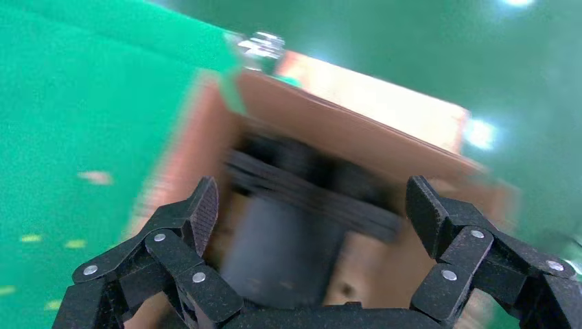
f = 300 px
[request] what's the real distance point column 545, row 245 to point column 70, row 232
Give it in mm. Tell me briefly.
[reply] Between point column 545, row 245 and point column 70, row 232, the distance is 724 mm.
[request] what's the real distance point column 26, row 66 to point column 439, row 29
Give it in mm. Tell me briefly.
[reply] Between point column 26, row 66 and point column 439, row 29, the distance is 667 mm.
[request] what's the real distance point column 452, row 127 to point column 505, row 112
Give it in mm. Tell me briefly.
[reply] Between point column 452, row 127 and point column 505, row 112, the distance is 88 mm.
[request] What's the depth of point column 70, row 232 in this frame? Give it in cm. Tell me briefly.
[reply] The camera sees point column 70, row 232 at a depth of 45.5 cm.
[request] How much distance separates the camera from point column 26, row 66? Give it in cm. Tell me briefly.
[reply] Relative to the camera, point column 26, row 66 sits at a depth of 48.0 cm.
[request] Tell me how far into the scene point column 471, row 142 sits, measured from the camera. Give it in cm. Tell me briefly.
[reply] Looking through the camera, point column 471, row 142 is about 46.0 cm away.
